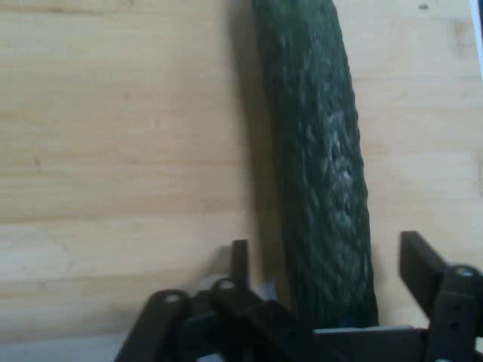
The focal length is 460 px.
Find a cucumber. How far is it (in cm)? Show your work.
Location: (322, 190)
Edge pixels: (275, 167), (361, 156)
Apparent size = sqrt((361 - 275)**2 + (167 - 156)**2) = 87 px
Actual size ~ 3.6 cm
Distance from the camera = focal length * actual size / apparent size = 460 * 3.6 / 87 = 19.0 cm
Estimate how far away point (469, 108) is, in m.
0.242
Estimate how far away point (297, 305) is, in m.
0.185
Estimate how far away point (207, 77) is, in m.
0.220
